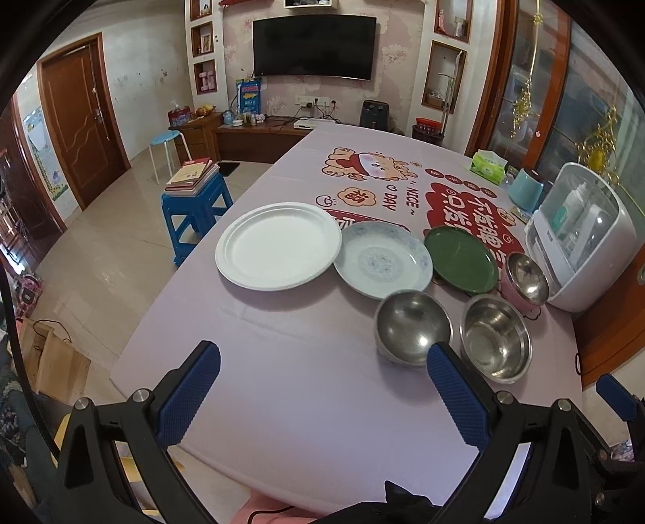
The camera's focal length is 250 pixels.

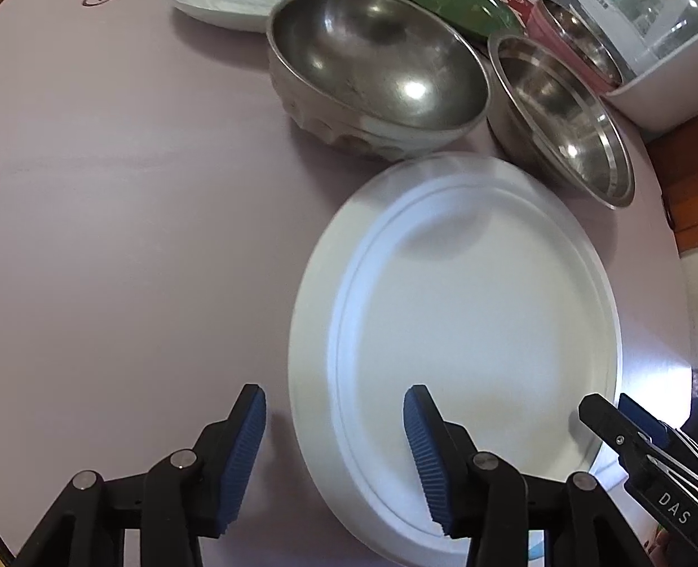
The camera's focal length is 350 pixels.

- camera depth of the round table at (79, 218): 13.6 cm
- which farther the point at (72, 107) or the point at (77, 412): the point at (72, 107)
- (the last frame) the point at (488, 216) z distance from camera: 19.6 cm
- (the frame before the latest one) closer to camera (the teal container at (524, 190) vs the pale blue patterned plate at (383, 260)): the pale blue patterned plate
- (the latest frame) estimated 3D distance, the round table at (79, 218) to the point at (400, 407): 18.8 cm
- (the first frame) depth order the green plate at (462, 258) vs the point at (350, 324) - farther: the green plate at (462, 258)
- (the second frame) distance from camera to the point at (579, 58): 22.3 cm
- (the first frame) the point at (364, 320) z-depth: 36.7 cm
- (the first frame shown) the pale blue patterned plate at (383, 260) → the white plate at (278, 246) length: 19.3 cm
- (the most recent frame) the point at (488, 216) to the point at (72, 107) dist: 27.0 cm
